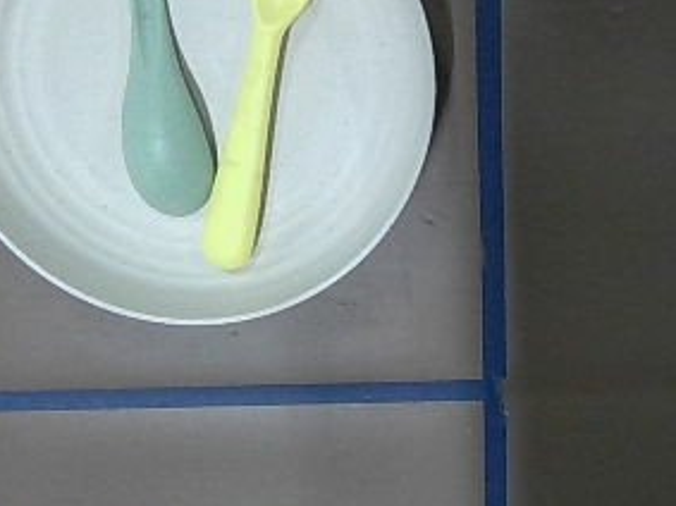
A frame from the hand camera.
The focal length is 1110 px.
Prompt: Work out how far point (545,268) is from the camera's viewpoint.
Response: 469 millimetres

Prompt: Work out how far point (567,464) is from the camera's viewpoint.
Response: 496 millimetres

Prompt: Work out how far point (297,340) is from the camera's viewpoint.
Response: 491 millimetres

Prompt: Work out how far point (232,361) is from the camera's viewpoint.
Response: 497 millimetres

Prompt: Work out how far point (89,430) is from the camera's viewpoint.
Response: 513 millimetres

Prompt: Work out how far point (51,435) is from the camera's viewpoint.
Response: 515 millimetres

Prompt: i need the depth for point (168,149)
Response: 459 millimetres

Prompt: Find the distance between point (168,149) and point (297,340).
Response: 102 millimetres

